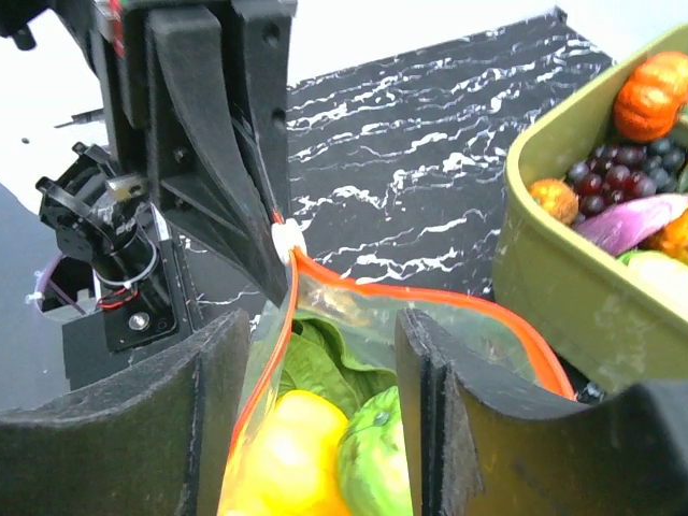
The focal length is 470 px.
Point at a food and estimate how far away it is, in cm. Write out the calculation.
Location: (553, 196)
Opposite edges: (539, 181), (575, 217)
Size in the image = √((575 - 539)² + (217 - 181)²) = 51 px
Real size ≈ 4.8 cm
Distance = focal length × real size / size in the image = 470 × 4.8 / 51 = 44.2 cm
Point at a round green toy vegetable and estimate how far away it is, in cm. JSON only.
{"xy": [373, 472], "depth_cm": 21.2}
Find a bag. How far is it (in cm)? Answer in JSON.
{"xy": [318, 387], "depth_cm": 27.6}
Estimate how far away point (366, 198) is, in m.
0.567
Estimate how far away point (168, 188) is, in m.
0.207
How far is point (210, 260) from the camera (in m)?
0.519
